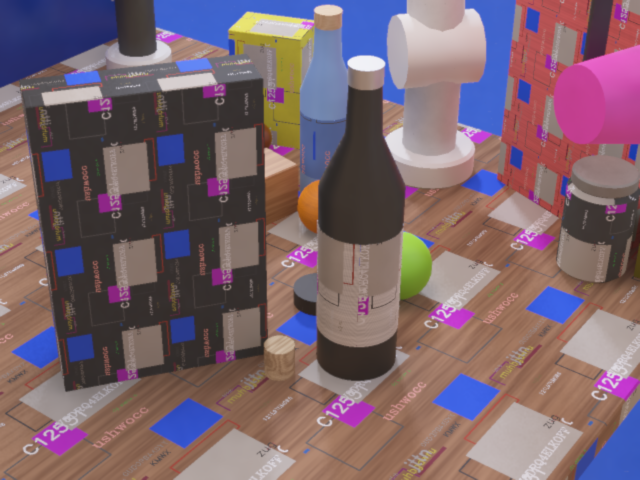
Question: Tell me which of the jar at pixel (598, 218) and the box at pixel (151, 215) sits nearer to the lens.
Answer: I'd say the box.

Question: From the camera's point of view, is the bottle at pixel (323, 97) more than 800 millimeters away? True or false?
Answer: true

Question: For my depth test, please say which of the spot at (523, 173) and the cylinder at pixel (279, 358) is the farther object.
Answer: It would be the spot at (523, 173).

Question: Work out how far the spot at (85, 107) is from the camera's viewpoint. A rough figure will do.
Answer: About 896 millimeters from the camera.

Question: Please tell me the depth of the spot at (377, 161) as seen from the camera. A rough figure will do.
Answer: Maybe 949 millimeters.

